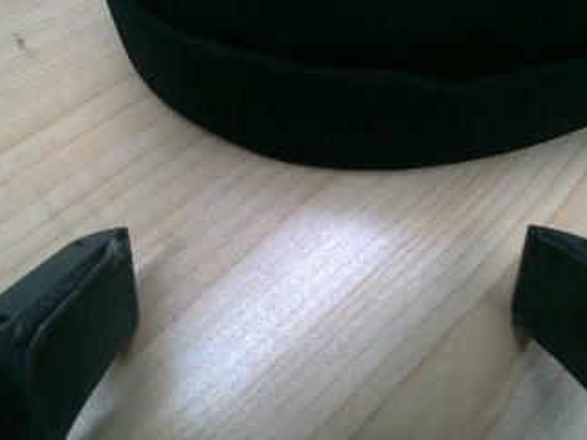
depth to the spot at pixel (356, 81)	0.10 m
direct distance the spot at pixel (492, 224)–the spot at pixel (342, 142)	0.05 m
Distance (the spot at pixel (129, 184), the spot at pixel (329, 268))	0.06 m
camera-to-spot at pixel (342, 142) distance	0.11 m
